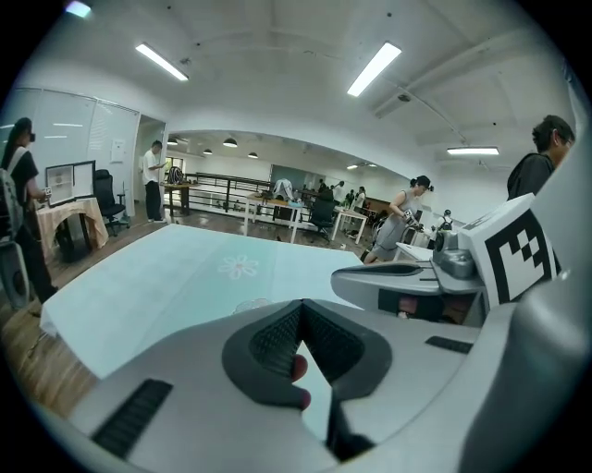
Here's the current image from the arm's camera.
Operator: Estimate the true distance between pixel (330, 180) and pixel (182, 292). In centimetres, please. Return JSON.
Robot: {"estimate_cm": 525.4}
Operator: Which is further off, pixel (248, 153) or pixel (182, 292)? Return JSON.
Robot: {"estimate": "pixel (248, 153)"}
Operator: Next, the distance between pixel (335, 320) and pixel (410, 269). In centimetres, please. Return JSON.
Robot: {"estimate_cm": 9.1}
